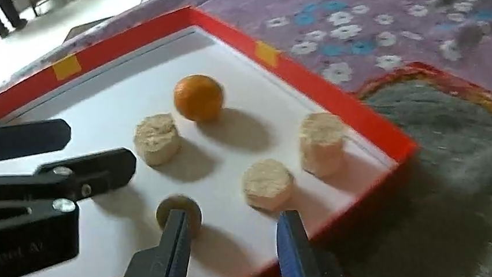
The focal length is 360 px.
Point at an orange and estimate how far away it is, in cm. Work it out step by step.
Position in the image: (196, 95)
Opposite edges: (173, 98), (223, 98)
Size in pixels = 223 − 173 = 50 px
Actual size ≈ 3.2 cm
Depth = focal length × actual size / size in pixels = 360 × 3.2 / 50 = 23.0 cm
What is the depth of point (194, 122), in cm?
23.7
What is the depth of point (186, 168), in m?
0.208
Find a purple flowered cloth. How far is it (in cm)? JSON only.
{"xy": [351, 8], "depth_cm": 33.0}
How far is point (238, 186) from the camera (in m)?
0.194
